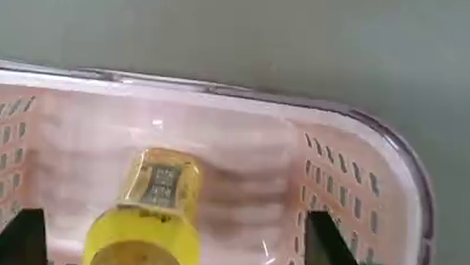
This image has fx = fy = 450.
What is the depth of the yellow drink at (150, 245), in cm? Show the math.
Real size ≈ 5.8 cm
Endpoints: (84, 243), (198, 248)
Apparent size = √((198 - 84)² + (248 - 243)²) = 114 px
Depth = focal length × real size / apparent size = 450 × 5.8 / 114 = 22.9 cm
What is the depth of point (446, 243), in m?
0.405
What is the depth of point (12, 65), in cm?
22.5
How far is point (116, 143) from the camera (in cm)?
39.1
